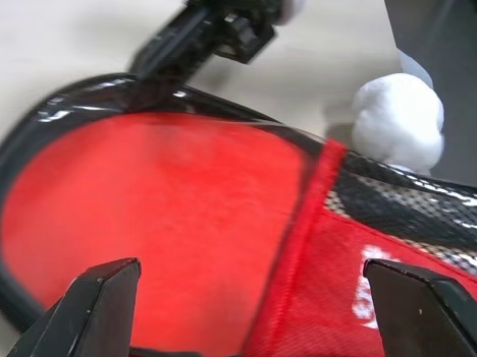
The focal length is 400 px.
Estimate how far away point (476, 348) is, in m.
0.063
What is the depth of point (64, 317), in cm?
6.9
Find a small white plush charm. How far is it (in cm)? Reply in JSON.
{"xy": [399, 124], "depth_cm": 23.9}
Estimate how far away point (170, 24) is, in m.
0.220
